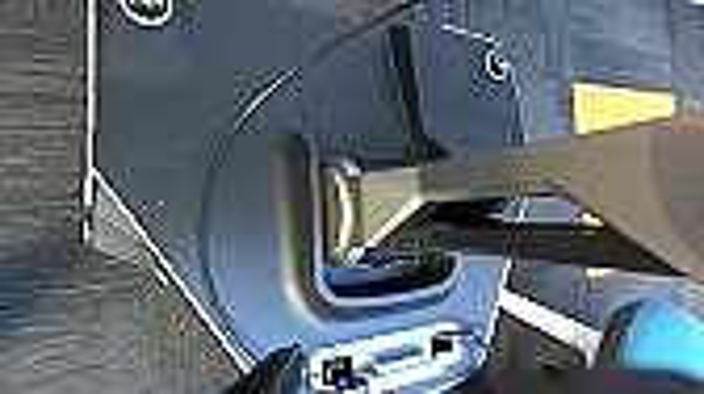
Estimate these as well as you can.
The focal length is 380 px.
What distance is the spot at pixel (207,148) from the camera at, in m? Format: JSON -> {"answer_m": 0.421}
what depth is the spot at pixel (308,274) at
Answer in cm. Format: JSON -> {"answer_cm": 43.4}
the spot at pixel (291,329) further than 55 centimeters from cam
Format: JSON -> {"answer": false}
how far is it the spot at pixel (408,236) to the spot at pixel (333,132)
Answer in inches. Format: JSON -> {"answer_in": 9.4}
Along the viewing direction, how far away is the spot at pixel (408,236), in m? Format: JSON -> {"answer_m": 0.344}
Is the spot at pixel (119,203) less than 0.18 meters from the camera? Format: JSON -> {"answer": false}
